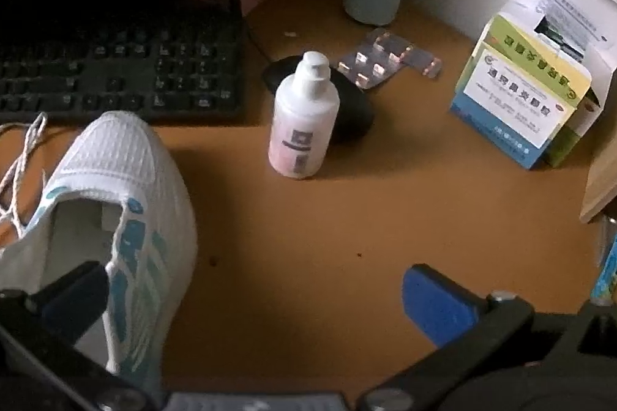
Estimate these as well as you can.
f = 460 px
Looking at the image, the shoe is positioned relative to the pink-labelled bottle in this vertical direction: down.
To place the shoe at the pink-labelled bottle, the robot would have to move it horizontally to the right in the image.
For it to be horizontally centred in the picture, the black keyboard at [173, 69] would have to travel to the right.
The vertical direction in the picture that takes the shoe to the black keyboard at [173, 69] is up.
